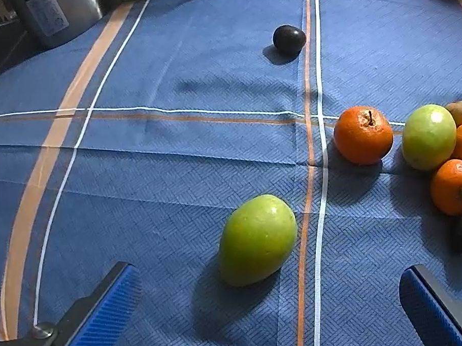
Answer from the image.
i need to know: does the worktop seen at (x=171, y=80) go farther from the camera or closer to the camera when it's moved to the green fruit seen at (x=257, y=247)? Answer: closer
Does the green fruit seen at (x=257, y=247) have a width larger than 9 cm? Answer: nope
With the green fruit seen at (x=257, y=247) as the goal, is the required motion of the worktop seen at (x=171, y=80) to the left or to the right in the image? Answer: right
